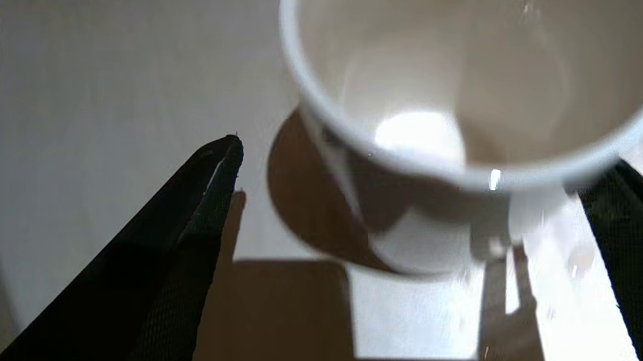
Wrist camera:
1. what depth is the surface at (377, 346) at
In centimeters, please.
17.4 cm.
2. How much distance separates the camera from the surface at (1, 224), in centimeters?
21.0 cm.
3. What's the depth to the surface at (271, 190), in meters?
0.204 m.
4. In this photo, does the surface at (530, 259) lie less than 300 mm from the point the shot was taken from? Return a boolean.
True
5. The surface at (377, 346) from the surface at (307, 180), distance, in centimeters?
7.5 cm.
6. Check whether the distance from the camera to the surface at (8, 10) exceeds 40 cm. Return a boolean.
False
